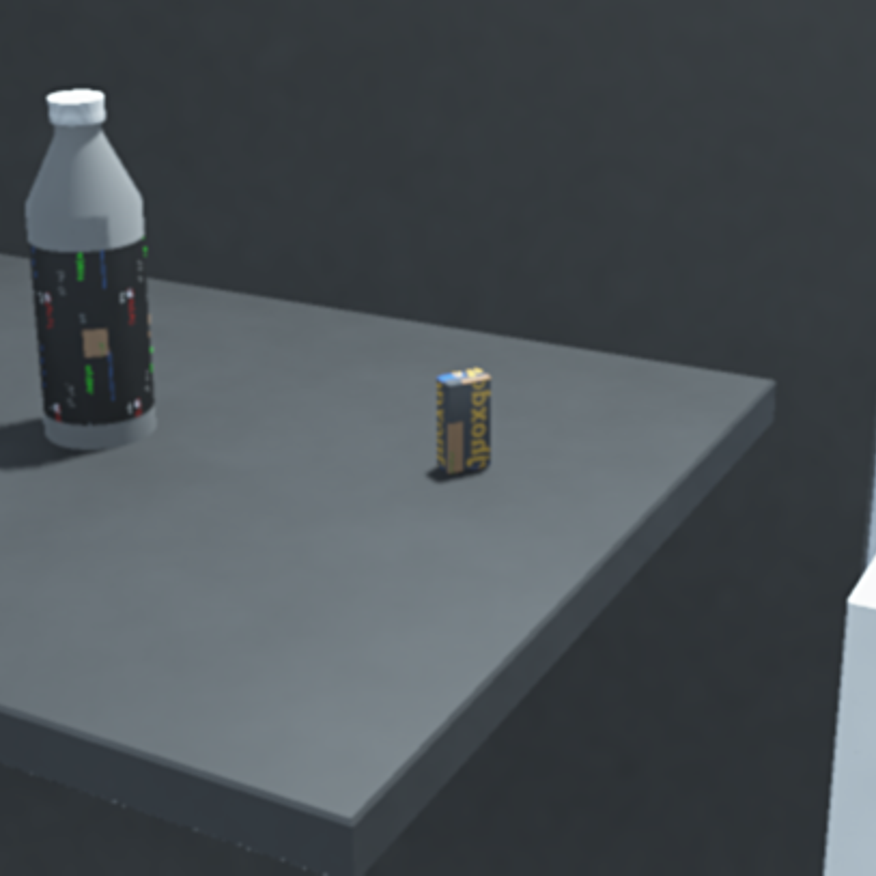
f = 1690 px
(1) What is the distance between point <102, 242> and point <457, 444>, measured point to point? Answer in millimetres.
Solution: 227
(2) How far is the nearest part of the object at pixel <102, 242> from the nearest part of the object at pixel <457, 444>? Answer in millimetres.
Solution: 176
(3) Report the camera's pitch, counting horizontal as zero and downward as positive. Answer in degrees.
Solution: 23
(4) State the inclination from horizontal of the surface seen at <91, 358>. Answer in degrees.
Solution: 90
